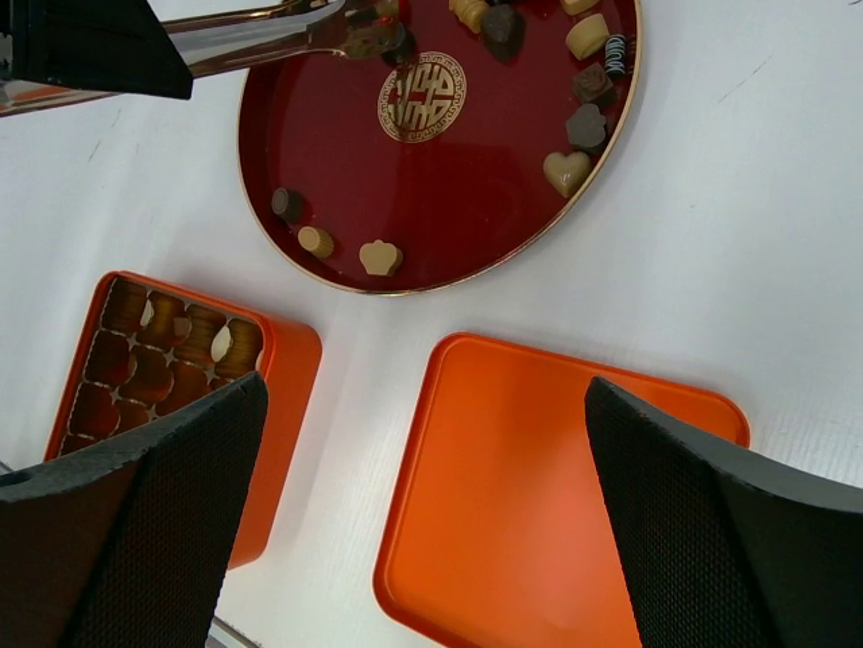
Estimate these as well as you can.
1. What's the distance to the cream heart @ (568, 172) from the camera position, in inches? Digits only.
12.6
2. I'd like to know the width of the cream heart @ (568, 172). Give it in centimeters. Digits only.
2.7
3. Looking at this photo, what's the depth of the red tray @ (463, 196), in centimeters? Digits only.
35.6
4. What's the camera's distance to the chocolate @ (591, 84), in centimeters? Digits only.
31.4
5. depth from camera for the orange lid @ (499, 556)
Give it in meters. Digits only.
0.316
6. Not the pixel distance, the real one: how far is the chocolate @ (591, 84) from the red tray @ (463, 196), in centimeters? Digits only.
10.3
